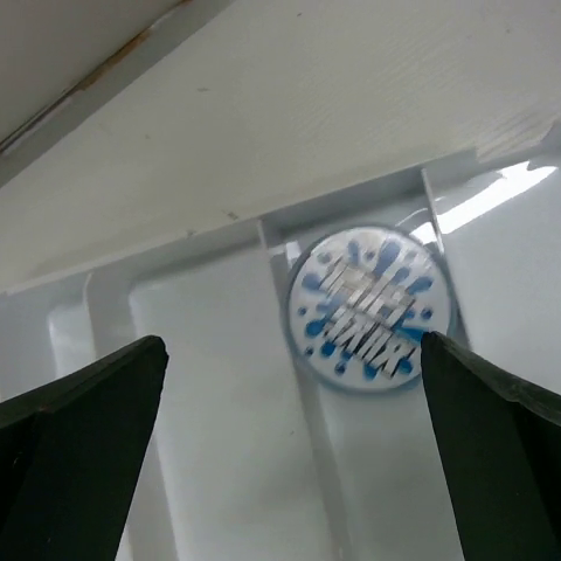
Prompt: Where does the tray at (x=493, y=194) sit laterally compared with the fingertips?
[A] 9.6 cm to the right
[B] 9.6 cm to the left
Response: [A] 9.6 cm to the right

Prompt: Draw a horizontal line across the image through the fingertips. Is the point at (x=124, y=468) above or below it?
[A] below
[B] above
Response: [A] below

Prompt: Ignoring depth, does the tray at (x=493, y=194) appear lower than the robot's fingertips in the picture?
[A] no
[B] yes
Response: [A] no

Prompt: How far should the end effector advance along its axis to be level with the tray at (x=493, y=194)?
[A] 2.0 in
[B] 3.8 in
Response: [B] 3.8 in

